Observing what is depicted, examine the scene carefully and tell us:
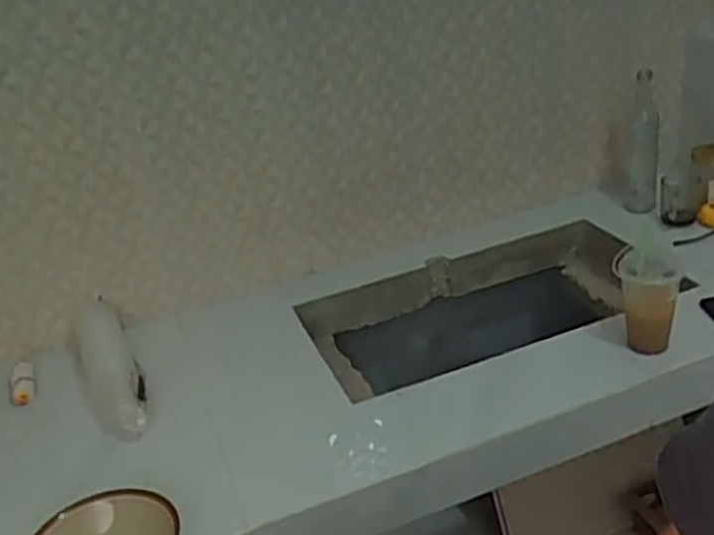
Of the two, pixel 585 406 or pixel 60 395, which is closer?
pixel 585 406

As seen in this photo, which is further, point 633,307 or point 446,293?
point 446,293

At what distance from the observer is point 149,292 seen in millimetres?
1422

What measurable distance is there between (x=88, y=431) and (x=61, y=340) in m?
0.296

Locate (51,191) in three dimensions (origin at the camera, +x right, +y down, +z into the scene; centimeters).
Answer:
(-51.2, -12.8, 127.1)

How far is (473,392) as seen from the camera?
43.71 inches

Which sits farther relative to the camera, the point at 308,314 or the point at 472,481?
the point at 308,314

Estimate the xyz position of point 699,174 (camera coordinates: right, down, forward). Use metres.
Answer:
(0.685, -0.187, 1.516)

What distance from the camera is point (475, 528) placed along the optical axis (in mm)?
1758

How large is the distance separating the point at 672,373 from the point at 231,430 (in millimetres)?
651

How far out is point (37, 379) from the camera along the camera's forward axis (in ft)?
4.159

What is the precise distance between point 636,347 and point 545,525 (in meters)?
0.811

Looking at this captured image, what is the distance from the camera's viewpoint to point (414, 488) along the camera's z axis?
101.2cm

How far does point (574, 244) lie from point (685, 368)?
512 millimetres

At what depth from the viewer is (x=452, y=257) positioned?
5.070 ft

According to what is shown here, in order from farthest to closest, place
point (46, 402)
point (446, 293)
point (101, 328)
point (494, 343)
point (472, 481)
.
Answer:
point (494, 343) > point (446, 293) > point (101, 328) > point (46, 402) > point (472, 481)

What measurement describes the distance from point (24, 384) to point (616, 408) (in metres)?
0.936

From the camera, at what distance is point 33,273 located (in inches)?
51.34

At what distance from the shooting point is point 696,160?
157.9cm

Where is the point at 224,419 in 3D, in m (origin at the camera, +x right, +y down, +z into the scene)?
(-0.190, 0.218, 1.084)

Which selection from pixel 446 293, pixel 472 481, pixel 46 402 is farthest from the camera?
pixel 446 293

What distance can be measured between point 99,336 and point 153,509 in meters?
0.554

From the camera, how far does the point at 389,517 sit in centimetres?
101.8
